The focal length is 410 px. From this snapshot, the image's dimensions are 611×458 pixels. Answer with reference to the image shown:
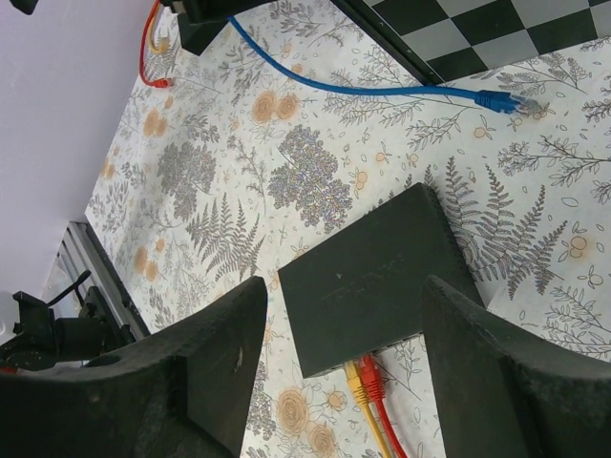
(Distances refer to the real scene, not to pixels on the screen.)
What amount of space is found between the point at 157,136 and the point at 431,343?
24.55 inches

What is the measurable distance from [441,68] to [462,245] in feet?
0.439

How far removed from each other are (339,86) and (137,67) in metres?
0.532

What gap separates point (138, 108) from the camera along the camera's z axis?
721mm

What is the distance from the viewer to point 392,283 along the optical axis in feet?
0.977

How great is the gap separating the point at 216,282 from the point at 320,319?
0.190m

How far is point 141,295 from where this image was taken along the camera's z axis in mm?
607

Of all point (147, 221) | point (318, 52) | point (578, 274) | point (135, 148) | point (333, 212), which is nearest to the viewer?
point (578, 274)

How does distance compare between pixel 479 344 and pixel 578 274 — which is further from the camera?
pixel 578 274

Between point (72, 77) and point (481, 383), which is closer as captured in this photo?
point (481, 383)

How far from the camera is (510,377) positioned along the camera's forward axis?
65 mm

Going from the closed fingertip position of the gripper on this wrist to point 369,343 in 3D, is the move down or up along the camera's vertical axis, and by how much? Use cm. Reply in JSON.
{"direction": "down", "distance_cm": 6.5}

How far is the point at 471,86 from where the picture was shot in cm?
30.6

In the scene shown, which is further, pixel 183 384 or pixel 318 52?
pixel 318 52

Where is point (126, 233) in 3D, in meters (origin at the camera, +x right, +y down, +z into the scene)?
(-0.278, 0.007, 0.673)

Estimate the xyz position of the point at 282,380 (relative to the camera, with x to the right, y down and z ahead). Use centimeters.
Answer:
(-2.1, 14.4, 39.3)

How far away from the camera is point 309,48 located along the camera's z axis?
1.458ft

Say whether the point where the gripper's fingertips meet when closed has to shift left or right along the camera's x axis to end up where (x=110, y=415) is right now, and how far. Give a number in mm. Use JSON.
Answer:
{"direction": "left", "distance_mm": 38}

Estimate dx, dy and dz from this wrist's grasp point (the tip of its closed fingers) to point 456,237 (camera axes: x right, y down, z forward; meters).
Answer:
(0.098, -0.014, 0.147)

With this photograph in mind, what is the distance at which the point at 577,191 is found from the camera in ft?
0.803

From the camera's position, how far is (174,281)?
1.820 ft

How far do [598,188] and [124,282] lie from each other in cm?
62.3

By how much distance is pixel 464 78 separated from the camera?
311 mm

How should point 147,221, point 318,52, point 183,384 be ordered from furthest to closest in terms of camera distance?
point 147,221 → point 318,52 → point 183,384

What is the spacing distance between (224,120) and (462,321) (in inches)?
19.18

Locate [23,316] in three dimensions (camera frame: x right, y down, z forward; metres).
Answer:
(-0.351, 0.110, 0.547)

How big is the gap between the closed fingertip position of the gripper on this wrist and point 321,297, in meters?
0.197
